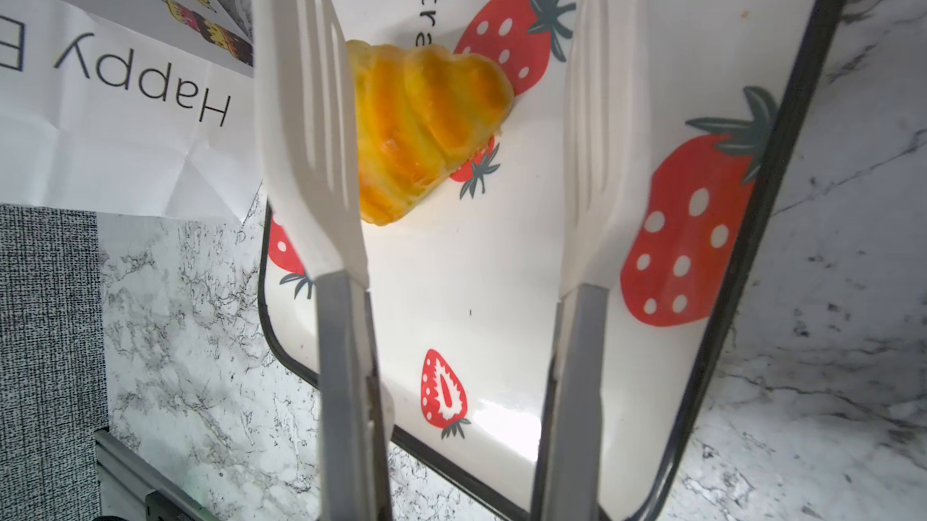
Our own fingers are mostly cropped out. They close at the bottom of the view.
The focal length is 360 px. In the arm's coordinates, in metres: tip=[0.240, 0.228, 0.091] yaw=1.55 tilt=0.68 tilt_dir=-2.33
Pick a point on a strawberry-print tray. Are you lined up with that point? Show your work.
Strawberry-print tray: pixel (466, 261)
Going straight down, the gripper lands at: (573, 405)
Offset right in the image: about -0.054 m
Offset up in the image: about 0.063 m
Image right, in the arm's axes = (cos(yaw), sin(yaw)) = (cos(1.55), sin(1.55)) = (0.021, 1.000)
Image up, in the arm's axes = (-sin(yaw), cos(yaw)) = (-1.000, 0.021)
Move = offset right * image right + offset up * image up = -0.054 * (0.021, 1.000) + 0.063 * (-1.000, 0.021) = (-0.064, -0.053) m
New position = tip + move = (0.240, 0.228) + (-0.064, -0.053) = (0.176, 0.175) m
Distance to move = sqrt((-0.064)^2 + (-0.053)^2) = 0.083 m
Lined up (within 0.02 m)? 0.083 >= 0.02, so no
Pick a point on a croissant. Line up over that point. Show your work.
Croissant: pixel (434, 99)
Going straight down, the gripper lands at: (573, 405)
Offset right in the image: about -0.049 m
Offset up in the image: about 0.124 m
Image right, in the arm's axes = (cos(yaw), sin(yaw)) = (cos(1.55), sin(1.55)) = (0.021, 1.000)
Image up, in the arm's axes = (-sin(yaw), cos(yaw)) = (-1.000, 0.021)
Move = offset right * image right + offset up * image up = -0.049 * (0.021, 1.000) + 0.124 * (-1.000, 0.021) = (-0.125, -0.046) m
New position = tip + move = (0.240, 0.228) + (-0.125, -0.046) = (0.115, 0.182) m
Distance to move = sqrt((-0.125)^2 + (-0.046)^2) = 0.133 m
Lined up before the move (within 0.02 m)? 0.133 >= 0.02, so no
